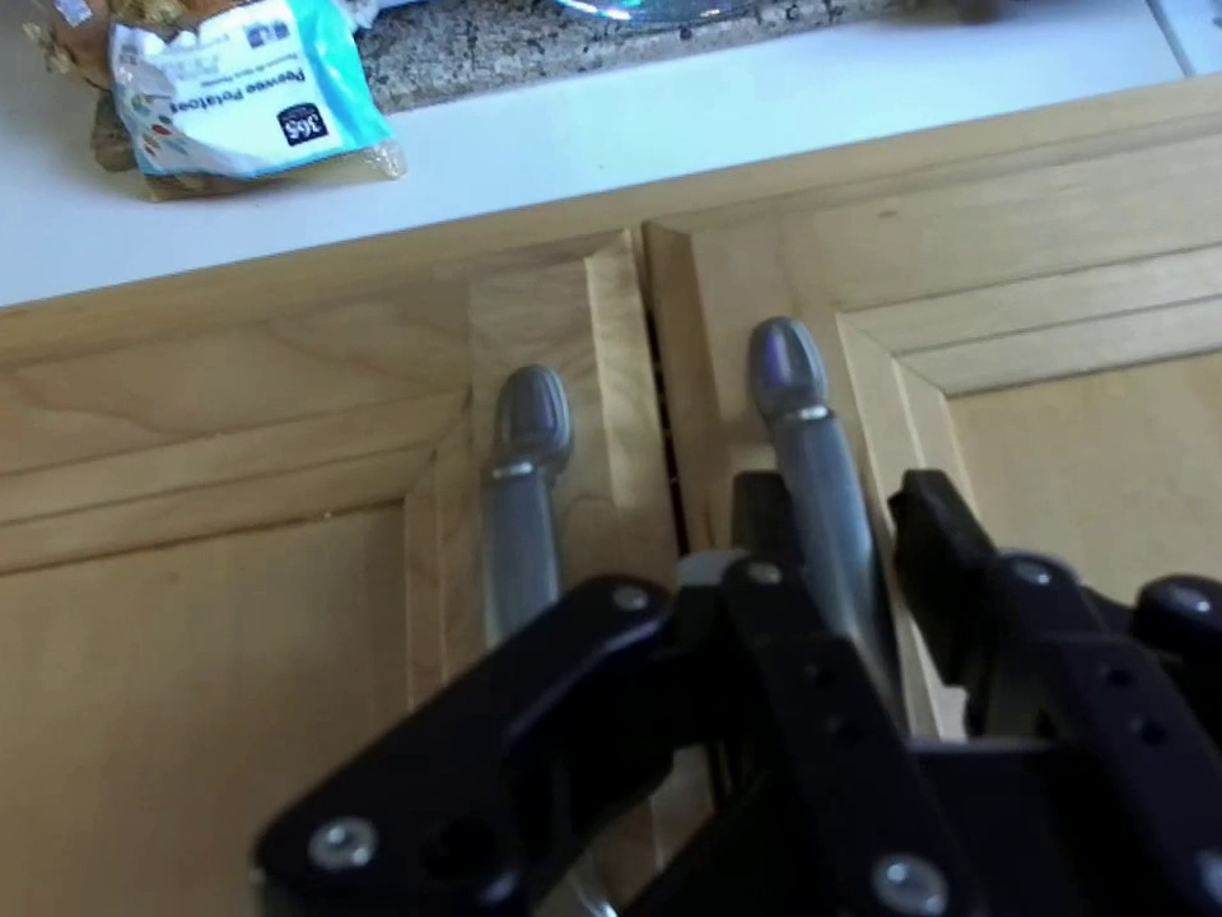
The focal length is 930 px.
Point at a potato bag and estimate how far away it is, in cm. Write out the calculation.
Position in the image: (239, 96)
Endpoints: (119, 116), (363, 69)
Size in the image = √((363 − 119)² + (116 − 69)²) = 248 px
Actual size ≈ 16.0 cm
Depth = focal length × actual size / size in the image = 930 × 16.0 / 248 = 60.0 cm
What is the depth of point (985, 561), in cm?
13.3
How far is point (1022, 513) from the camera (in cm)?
18.6
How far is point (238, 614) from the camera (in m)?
0.195
